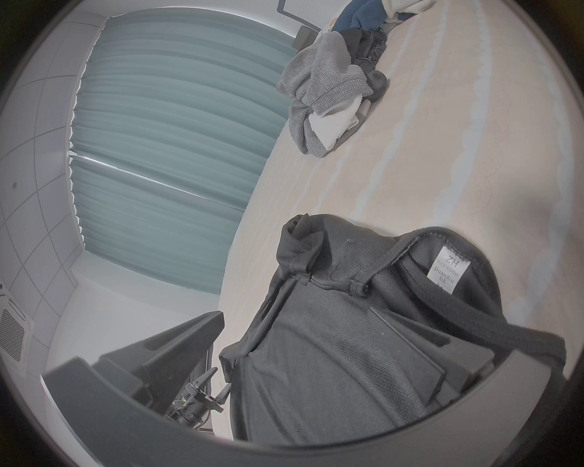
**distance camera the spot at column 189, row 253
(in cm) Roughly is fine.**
About 181 centimetres.

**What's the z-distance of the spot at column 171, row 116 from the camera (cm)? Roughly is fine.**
I'd estimate 95 centimetres.

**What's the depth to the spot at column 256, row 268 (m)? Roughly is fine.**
Roughly 0.42 metres.

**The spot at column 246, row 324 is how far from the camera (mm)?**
It's roughly 358 millimetres from the lens.

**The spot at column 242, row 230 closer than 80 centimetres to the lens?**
No

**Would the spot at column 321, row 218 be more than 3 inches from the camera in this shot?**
Yes

